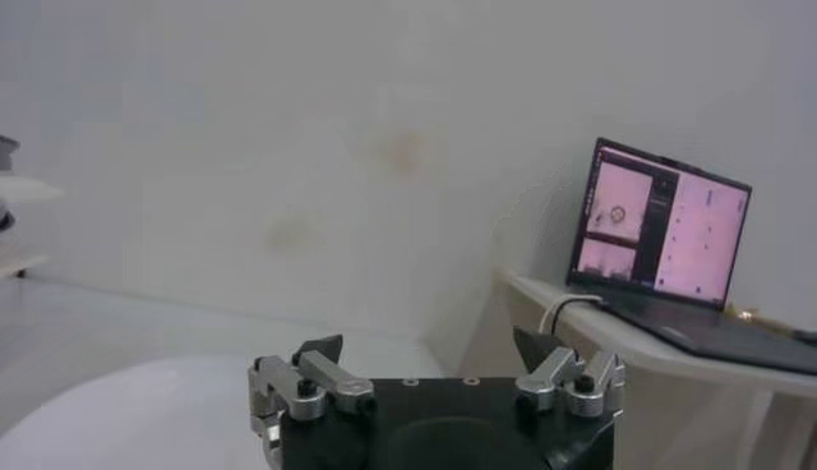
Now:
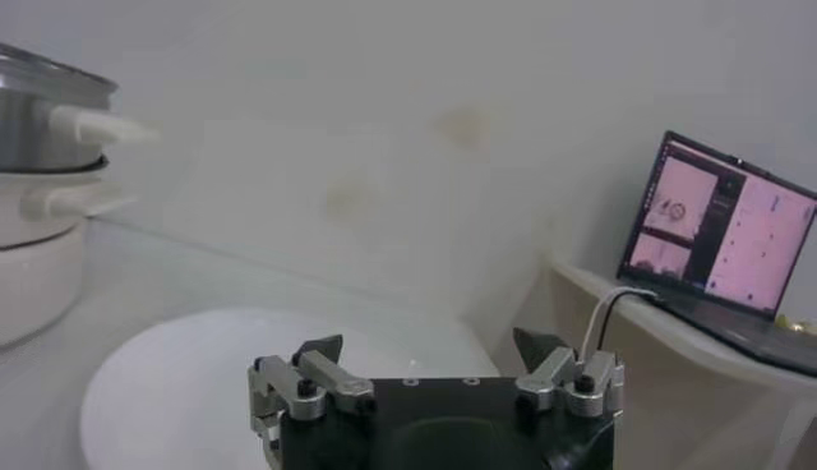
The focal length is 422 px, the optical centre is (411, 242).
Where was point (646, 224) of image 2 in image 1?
[589, 229]
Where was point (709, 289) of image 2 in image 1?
[658, 286]
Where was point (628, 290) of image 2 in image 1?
[573, 297]
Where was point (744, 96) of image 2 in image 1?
[668, 98]
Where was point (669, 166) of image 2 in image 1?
[604, 171]
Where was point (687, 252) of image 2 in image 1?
[632, 252]
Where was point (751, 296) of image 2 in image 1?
[699, 289]
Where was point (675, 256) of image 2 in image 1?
[621, 257]
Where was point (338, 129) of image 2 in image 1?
[272, 163]
